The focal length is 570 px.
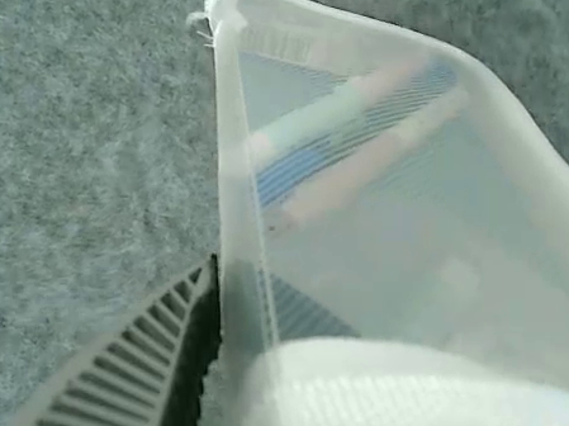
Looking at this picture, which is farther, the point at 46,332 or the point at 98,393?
the point at 46,332

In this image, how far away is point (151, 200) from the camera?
25.5 centimetres

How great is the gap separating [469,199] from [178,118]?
14.2 centimetres

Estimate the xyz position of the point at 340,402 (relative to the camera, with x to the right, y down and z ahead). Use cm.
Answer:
(0.8, 2.9, 8.6)

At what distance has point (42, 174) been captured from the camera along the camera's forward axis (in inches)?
9.51

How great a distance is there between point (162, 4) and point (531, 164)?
0.632 ft

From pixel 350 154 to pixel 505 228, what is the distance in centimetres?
8.8

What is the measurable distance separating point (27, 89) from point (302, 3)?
122 millimetres

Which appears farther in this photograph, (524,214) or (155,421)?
(524,214)

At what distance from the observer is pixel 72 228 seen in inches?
9.78

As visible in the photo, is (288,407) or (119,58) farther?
(119,58)

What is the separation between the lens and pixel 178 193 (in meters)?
0.26

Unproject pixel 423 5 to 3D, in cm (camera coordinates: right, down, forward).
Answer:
(6.5, -9.7, 26.9)

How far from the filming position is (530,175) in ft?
0.95

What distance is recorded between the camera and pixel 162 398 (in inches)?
3.54

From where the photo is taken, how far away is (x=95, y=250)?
9.93 inches

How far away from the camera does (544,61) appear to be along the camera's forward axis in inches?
11.44
